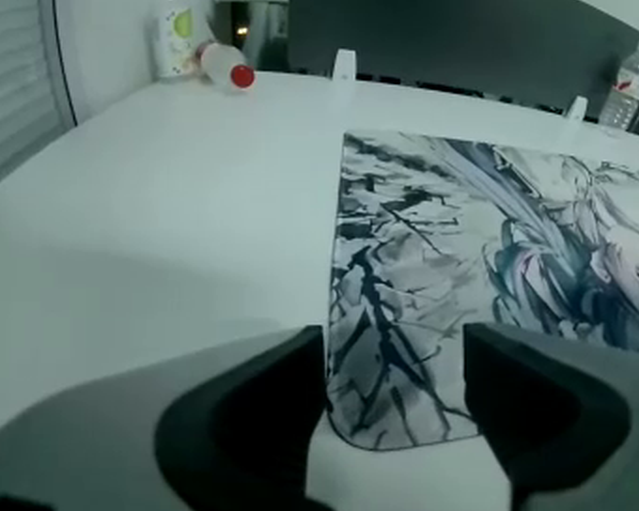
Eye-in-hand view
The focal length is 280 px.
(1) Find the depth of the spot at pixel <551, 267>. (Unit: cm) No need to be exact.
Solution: about 16 cm
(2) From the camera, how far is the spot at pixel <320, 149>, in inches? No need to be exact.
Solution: about 11 in
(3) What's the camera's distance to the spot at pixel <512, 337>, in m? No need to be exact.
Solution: about 0.07 m
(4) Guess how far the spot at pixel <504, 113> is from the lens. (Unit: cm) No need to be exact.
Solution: about 39 cm
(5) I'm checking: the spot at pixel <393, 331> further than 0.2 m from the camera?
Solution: no
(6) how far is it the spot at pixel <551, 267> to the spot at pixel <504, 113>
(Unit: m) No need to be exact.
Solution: about 0.39 m
